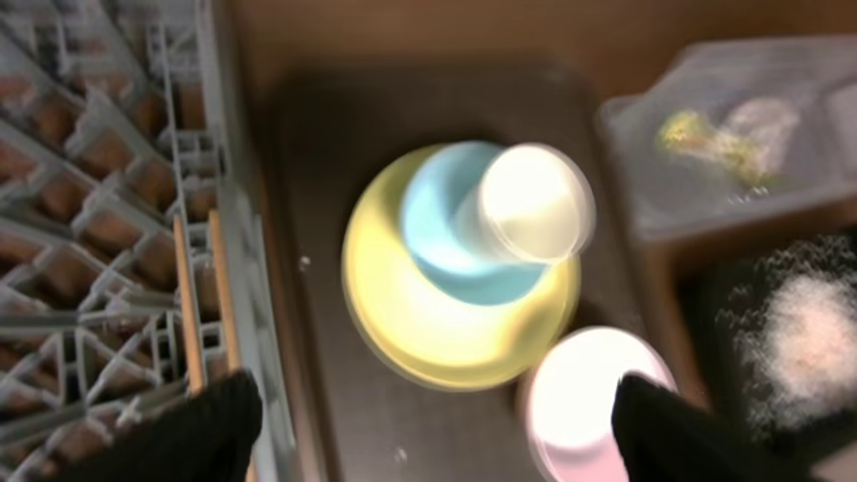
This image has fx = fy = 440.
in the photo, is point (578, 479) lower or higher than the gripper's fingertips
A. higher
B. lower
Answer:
B
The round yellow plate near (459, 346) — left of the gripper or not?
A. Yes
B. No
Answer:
B
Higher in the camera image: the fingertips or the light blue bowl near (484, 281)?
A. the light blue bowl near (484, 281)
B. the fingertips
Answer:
A
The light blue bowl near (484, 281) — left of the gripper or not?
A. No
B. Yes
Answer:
A
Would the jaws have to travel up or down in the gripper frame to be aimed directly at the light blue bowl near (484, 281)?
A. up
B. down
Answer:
B
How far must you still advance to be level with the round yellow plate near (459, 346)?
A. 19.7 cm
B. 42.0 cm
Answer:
A
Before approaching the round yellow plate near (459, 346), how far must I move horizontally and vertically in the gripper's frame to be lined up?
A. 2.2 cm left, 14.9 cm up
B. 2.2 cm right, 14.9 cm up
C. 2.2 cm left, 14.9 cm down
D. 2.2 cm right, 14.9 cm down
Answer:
D
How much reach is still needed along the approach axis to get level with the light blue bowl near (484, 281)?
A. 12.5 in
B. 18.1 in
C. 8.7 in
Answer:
C
